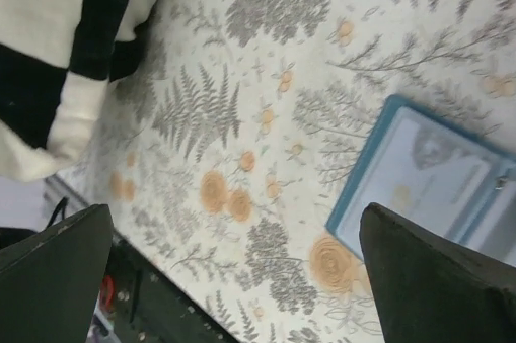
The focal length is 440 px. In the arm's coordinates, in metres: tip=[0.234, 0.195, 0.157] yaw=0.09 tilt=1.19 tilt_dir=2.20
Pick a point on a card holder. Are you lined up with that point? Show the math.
Card holder: pixel (430, 171)
Where the gripper would land if lowered straight down: (442, 199)
Error right in the picture: about -0.006 m
Error up in the picture: about 0.015 m
Picture right, in the arm's axes = (cos(yaw), sin(yaw)) = (cos(0.09), sin(0.09)) = (0.996, 0.090)
Picture up, in the arm's axes = (-sin(yaw), cos(yaw)) = (-0.090, 0.996)
Move = error right * picture right + error up * picture up = -0.006 * (0.996, 0.090) + 0.015 * (-0.090, 0.996) = (-0.007, 0.014) m
Target = tip + move = (0.234, 0.195) + (-0.007, 0.014) = (0.227, 0.209) m
Length of the move = sqrt((-0.007)^2 + 0.014^2) = 0.016 m
Lined up (within 0.02 m)? 0.016 < 0.02, so yes
